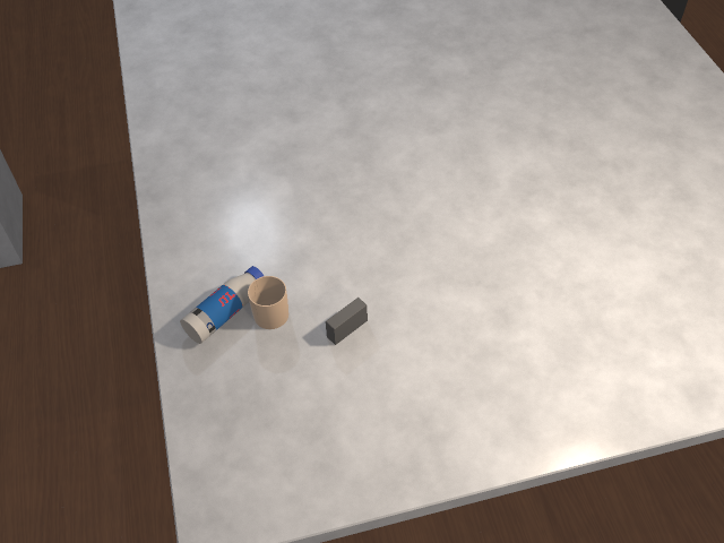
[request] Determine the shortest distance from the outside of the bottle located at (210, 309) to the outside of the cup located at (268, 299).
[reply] roughly 0.7 centimetres
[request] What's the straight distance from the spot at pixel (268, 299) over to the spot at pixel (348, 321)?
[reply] roughly 13.1 centimetres
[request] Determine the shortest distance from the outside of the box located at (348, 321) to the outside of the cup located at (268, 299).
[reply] roughly 6.2 centimetres
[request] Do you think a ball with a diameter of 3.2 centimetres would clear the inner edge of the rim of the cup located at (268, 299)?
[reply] yes
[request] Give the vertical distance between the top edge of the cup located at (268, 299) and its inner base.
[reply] roughly 5.0 centimetres
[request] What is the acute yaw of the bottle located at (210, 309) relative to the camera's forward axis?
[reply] roughly 42 deg
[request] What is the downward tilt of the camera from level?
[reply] roughly 51 deg
